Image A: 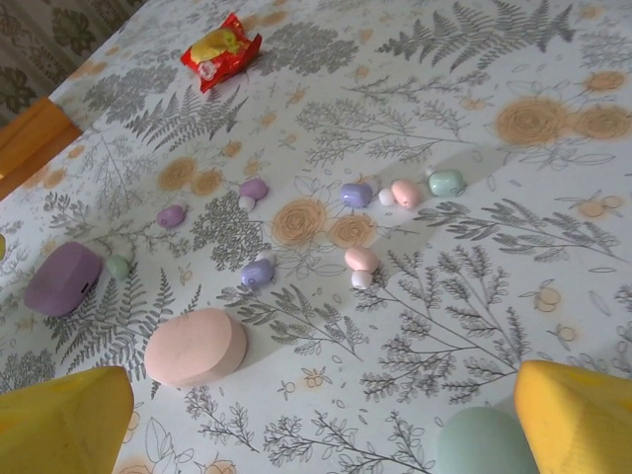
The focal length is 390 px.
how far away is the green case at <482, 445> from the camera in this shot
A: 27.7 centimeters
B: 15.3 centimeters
B
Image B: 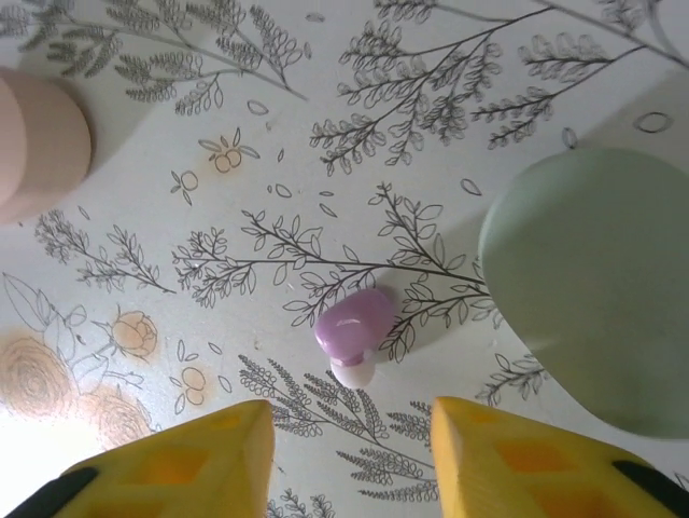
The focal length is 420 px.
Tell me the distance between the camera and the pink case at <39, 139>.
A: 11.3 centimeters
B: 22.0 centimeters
A
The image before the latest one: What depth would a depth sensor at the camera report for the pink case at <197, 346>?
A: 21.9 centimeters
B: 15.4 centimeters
A
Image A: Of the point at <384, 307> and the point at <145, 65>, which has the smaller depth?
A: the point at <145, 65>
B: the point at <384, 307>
B
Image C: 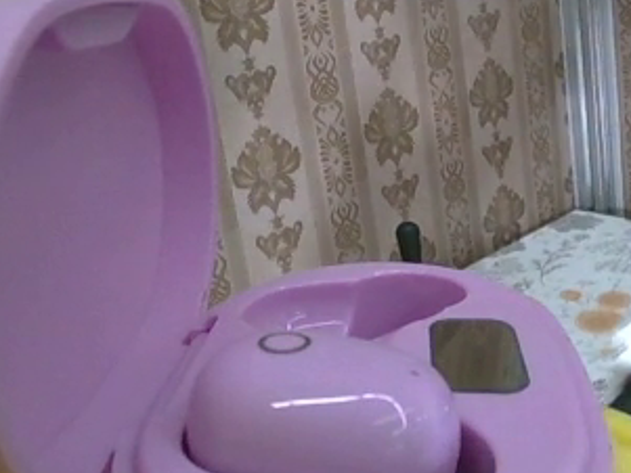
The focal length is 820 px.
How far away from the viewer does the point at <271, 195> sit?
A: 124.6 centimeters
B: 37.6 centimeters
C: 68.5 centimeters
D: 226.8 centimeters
C
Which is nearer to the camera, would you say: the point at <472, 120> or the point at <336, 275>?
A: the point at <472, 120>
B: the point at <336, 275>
B
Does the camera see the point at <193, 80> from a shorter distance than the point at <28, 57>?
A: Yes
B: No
B
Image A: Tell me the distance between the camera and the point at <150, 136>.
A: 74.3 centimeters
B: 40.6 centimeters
B
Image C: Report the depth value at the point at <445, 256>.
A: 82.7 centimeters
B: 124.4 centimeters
A
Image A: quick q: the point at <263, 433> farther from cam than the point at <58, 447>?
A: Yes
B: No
A
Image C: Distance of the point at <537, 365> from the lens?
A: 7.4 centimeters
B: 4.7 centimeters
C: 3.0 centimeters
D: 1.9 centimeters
A
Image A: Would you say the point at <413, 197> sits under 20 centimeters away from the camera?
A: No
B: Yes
A
